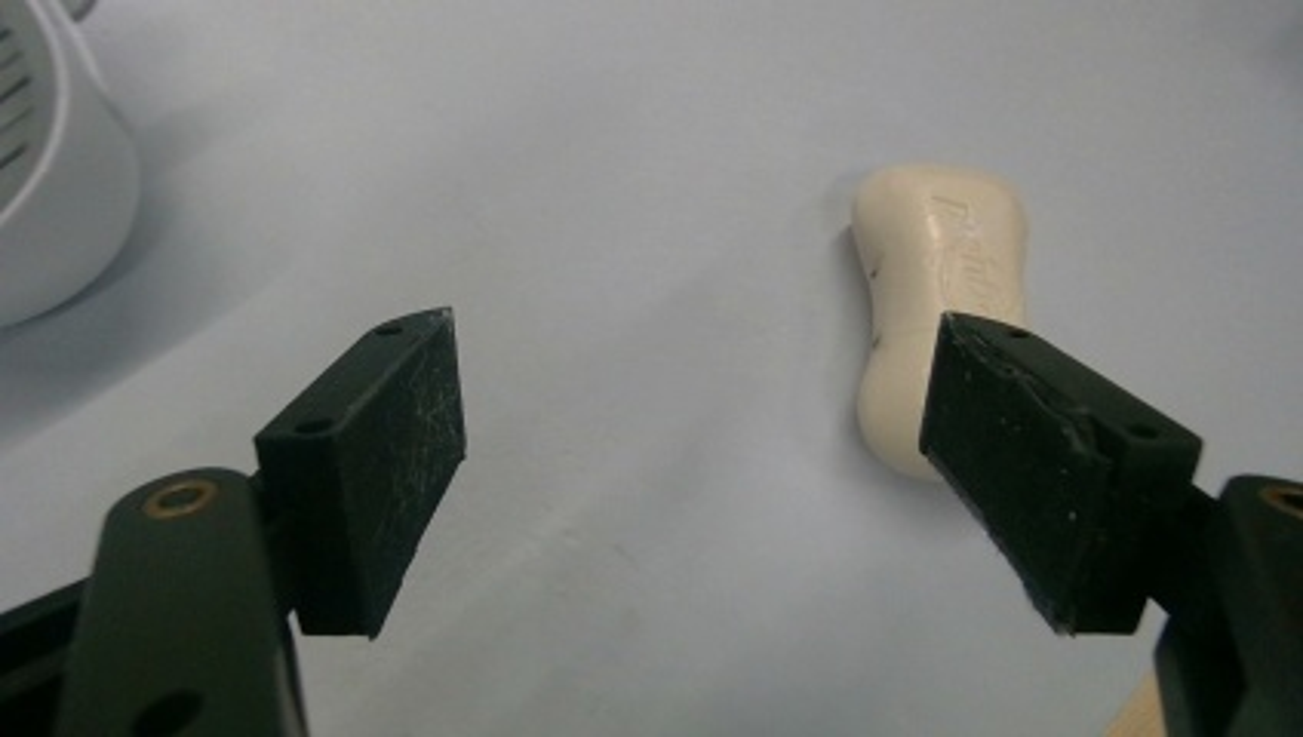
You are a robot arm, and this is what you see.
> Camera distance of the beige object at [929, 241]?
Approx. 18 centimeters
